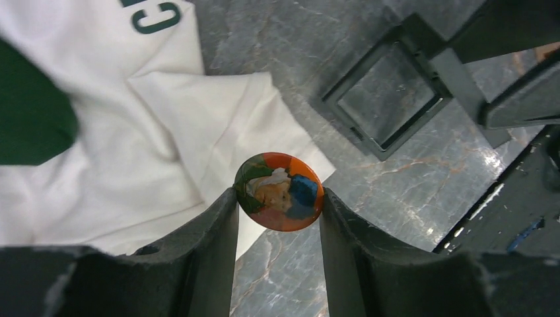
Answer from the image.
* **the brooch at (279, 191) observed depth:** 13.3 centimeters.
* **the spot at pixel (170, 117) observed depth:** 17.1 centimeters.
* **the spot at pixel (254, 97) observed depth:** 19.1 centimeters.
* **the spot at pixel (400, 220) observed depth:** 24.9 centimeters.
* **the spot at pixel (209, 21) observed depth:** 18.9 centimeters.
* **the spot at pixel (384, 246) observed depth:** 7.6 centimeters.
